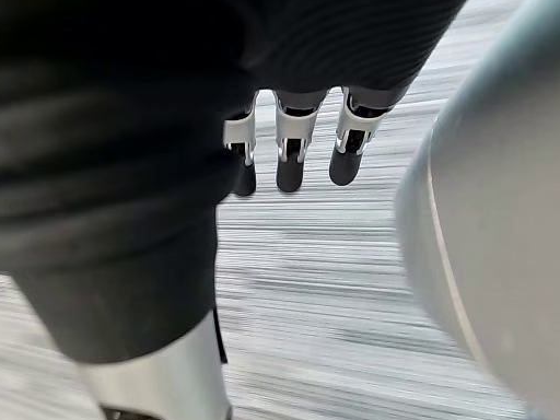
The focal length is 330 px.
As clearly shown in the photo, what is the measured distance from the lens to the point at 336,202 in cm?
61.9

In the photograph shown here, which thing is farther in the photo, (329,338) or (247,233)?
(247,233)

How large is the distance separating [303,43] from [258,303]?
0.608 metres

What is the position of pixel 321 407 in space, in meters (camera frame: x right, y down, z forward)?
(0.069, 0.336, 0.563)

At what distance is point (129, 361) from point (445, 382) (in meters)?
0.572

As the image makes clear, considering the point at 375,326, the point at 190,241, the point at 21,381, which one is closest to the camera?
the point at 190,241

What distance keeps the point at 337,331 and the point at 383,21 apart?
1.870 ft

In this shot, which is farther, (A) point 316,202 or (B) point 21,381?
(B) point 21,381

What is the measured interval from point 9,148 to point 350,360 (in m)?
0.601

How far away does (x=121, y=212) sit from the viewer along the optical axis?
0.048 m

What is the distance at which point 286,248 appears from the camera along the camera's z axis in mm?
640

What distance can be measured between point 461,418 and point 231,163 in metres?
0.593

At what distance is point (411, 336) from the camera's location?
0.534 meters

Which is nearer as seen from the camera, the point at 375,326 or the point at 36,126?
the point at 36,126

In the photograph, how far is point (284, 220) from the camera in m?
0.650

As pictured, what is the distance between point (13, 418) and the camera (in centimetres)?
82.4

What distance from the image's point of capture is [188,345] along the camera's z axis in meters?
0.065

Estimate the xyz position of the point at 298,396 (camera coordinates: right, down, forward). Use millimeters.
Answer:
(31, 328, 580)

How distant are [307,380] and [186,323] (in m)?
0.588

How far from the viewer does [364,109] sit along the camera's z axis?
14.3 cm

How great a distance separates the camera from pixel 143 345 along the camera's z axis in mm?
59

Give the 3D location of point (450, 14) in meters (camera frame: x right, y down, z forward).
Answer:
(0.040, -0.046, 0.079)

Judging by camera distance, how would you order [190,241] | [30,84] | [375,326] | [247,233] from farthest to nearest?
[247,233], [375,326], [190,241], [30,84]
